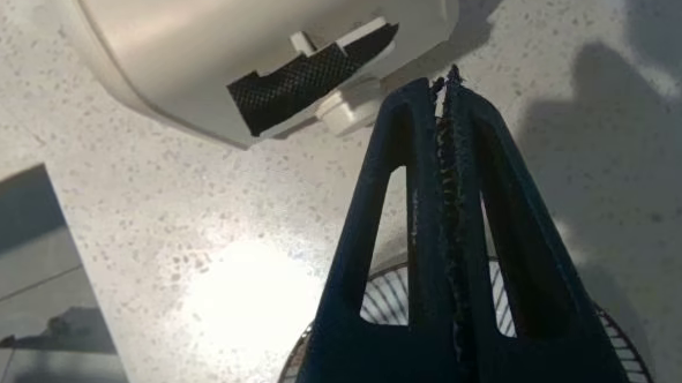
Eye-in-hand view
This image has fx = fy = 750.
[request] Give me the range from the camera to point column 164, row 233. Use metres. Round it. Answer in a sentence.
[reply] The camera is separated from point column 164, row 233 by 0.39 metres.
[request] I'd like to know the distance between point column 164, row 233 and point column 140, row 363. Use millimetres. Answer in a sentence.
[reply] In the real scene, point column 164, row 233 and point column 140, row 363 are separated by 67 millimetres, point to point.
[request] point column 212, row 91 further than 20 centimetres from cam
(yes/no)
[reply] Yes.
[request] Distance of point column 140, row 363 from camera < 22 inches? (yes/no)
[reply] Yes.
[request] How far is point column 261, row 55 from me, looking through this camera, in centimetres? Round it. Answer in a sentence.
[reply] From the lens, point column 261, row 55 is about 23 centimetres away.
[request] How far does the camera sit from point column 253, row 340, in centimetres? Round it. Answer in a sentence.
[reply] Point column 253, row 340 lies at roughly 38 centimetres from the camera.
